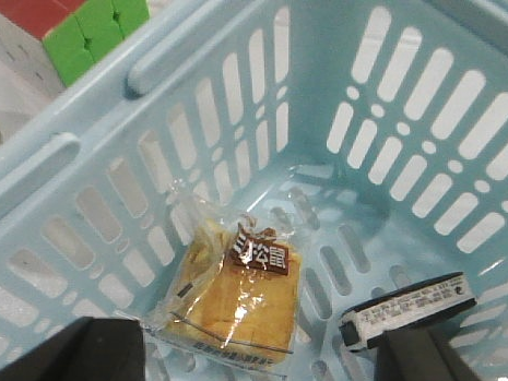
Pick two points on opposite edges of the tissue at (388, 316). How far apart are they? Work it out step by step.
Actual size ≈ 8.2 cm
Endpoints: (342, 335), (469, 285)
Apparent size = sqrt((469 - 342)^2 + (335 - 285)^2) = 136 px
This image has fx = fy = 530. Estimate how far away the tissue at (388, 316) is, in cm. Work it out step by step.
Distance from the camera = focal length * actual size / apparent size = 530 * 8.2 / 136 = 32.0 cm
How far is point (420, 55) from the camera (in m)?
0.275
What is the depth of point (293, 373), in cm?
35.5
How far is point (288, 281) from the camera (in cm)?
33.2
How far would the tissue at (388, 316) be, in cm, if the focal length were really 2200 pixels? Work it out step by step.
Distance from the camera = focal length * actual size / apparent size = 2200 * 8.2 / 136 = 132.6 cm
